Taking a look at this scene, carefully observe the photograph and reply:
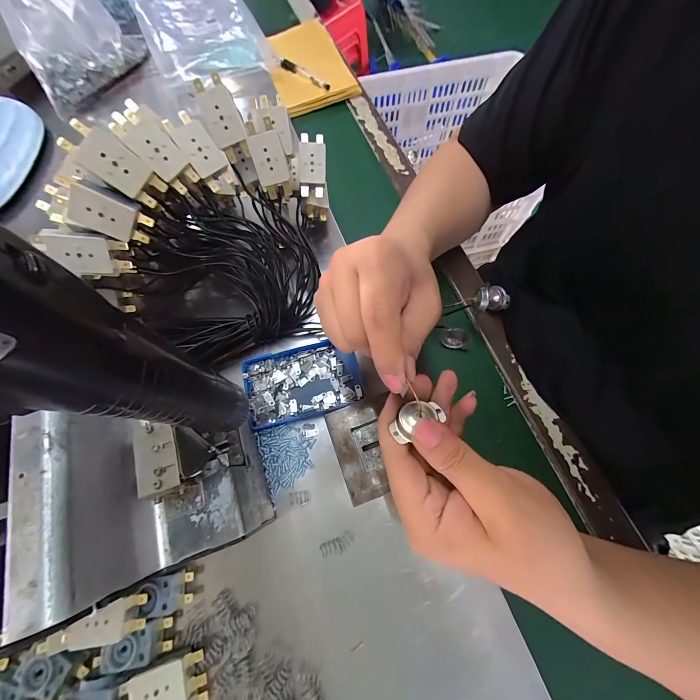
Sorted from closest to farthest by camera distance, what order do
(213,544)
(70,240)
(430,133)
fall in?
(213,544) < (70,240) < (430,133)

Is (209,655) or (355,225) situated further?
(355,225)

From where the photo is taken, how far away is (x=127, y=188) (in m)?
0.211

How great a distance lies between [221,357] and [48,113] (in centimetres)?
53.1

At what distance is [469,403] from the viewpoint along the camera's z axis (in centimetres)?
18.8

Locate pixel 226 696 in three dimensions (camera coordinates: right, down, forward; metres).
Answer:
(-0.091, 0.257, 0.220)

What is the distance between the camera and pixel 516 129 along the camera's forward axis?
0.885ft

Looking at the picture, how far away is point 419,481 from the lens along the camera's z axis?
0.167 m

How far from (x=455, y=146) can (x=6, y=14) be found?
71.5 cm

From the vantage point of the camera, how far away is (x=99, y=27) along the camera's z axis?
49.6 cm

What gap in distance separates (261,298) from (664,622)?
357mm

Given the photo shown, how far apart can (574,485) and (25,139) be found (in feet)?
2.669

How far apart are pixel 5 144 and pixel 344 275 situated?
1.870 ft

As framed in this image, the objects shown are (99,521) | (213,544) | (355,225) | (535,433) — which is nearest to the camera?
(99,521)

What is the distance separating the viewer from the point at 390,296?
6.40 inches

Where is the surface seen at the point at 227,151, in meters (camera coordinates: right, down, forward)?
(-0.105, -0.170, 0.254)

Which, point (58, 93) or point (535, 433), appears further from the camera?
point (58, 93)

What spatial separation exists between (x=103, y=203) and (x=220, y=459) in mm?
197

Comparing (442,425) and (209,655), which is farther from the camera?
(209,655)

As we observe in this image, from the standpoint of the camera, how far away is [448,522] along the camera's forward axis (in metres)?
0.156

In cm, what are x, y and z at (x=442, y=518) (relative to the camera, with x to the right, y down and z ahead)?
(4.9, 8.9, 15.7)

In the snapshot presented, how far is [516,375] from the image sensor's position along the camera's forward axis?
0.318 meters

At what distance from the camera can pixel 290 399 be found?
0.295 m
